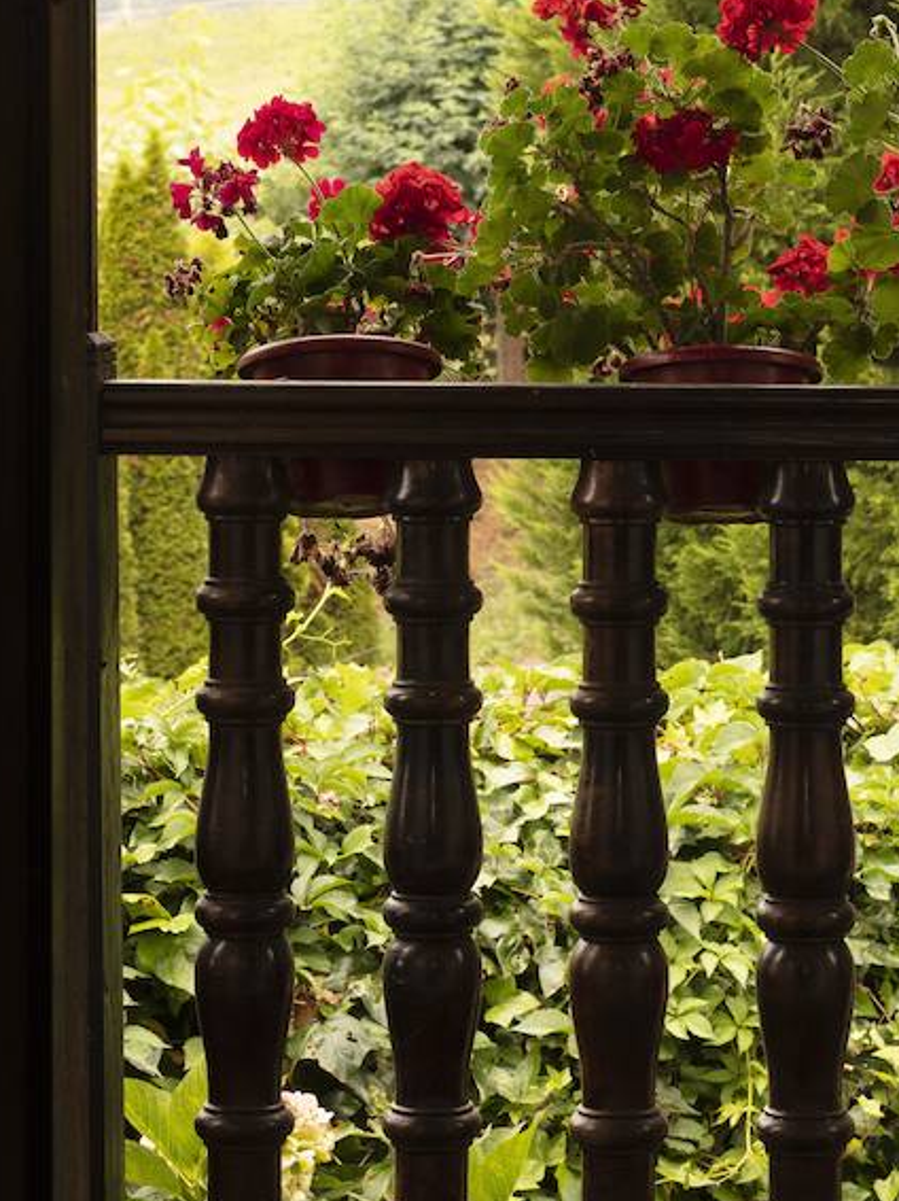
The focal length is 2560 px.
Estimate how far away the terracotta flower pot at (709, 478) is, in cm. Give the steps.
Endpoints: (619, 373), (823, 373)
True span ~ 19.7 cm
Apparent span = 823 - 619 = 204 px
Distance from the camera = focal length * true span / apparent span = 2560 * 19.7 / 204 = 247.2 cm
